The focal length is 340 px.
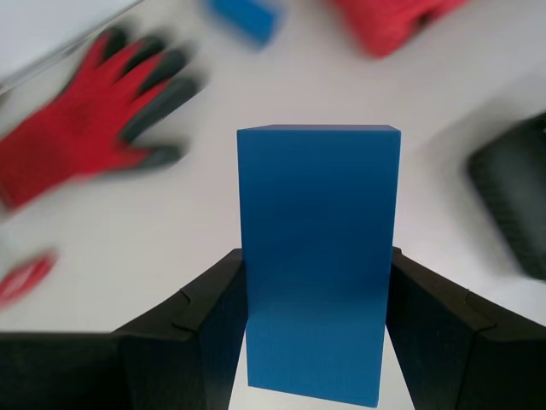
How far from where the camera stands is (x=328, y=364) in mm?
101

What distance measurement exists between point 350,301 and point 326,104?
0.332 m

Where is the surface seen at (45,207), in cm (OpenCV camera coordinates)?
(-25.6, 0.4, 37.4)

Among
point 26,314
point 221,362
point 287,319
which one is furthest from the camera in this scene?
point 26,314

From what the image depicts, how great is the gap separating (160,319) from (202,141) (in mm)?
344

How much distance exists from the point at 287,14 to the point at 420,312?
40.2 cm

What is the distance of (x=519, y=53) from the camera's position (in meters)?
0.396

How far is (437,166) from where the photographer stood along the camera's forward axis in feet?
1.242

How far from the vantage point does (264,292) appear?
9.8 cm

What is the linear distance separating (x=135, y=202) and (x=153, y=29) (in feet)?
0.657

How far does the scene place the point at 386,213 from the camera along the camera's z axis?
0.086 meters

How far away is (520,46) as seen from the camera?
0.397 metres

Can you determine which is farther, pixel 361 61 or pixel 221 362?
pixel 361 61

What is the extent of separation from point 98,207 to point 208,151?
14.0 cm

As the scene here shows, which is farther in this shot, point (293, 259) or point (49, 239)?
point (49, 239)

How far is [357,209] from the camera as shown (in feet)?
0.285

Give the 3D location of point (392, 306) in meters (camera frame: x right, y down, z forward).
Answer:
(0.032, 0.027, 0.089)

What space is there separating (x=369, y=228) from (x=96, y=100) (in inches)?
14.01

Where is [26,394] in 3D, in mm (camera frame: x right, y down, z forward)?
(-27, 21, 36)

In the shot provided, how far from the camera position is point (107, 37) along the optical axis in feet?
1.167

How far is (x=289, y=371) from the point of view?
0.104 metres

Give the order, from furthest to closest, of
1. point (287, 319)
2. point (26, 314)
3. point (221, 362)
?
point (26, 314) > point (287, 319) > point (221, 362)
